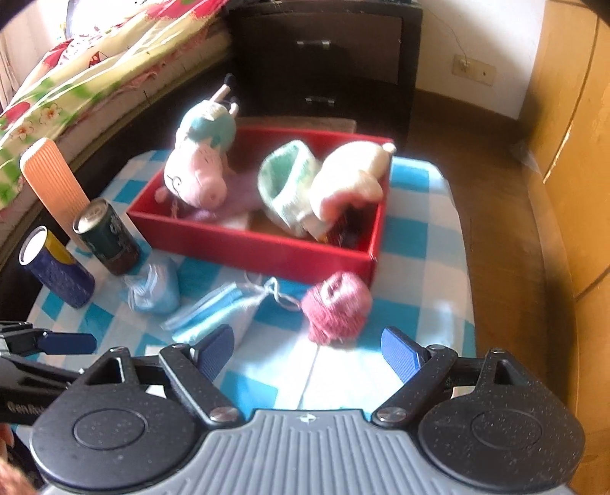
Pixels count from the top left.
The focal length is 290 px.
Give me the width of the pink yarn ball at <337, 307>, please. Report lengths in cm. 5.7 centimeters
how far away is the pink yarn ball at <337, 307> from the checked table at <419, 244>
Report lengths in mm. 141 millimeters
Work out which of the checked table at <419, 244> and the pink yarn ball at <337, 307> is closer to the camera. The pink yarn ball
